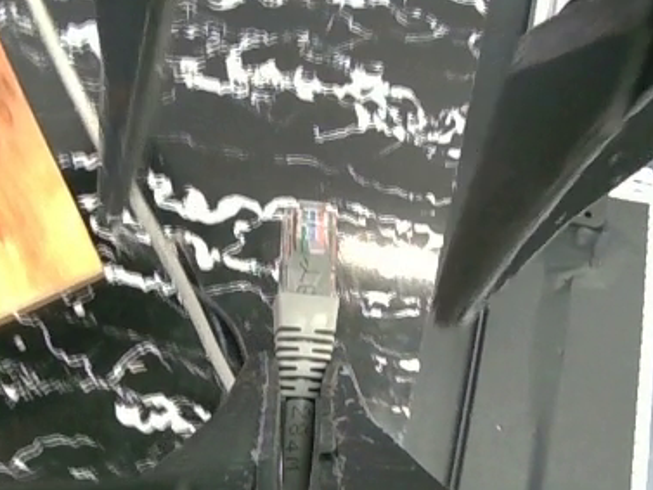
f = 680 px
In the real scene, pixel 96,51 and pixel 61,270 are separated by 0.219 m, point to point.
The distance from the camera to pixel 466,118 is 0.598 m.
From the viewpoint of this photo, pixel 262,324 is 0.506 m away.
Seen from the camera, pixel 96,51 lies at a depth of 0.608 m.
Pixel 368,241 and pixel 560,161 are 0.402 m apart.
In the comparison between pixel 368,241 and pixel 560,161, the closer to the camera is pixel 560,161.
